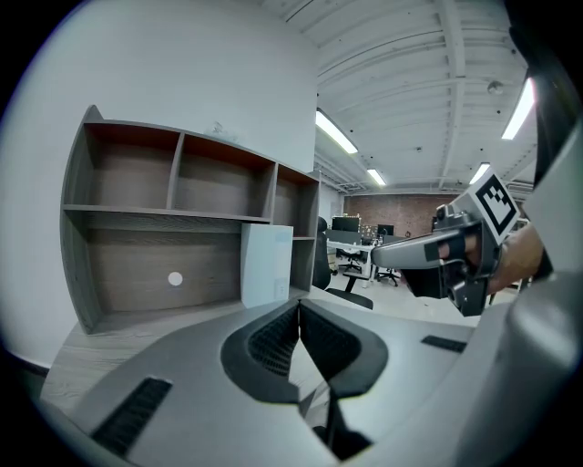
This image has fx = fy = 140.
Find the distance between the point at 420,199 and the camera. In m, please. Roughly 3.767 m
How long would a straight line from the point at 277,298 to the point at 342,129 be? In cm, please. Roughly 297.6 cm
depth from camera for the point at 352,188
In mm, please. Roughly 5120 mm
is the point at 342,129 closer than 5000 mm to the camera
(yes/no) Yes
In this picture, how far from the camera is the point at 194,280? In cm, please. Roughly 42.4 cm
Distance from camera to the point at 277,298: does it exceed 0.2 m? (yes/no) Yes
